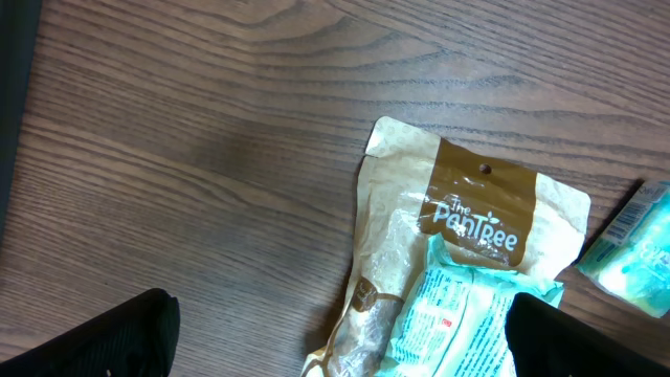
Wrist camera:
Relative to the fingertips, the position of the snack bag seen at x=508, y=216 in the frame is higher.
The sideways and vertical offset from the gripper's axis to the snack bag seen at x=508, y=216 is 0.107 metres to the right and 0.035 metres down.
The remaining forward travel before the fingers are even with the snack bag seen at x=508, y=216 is 0.110 metres.
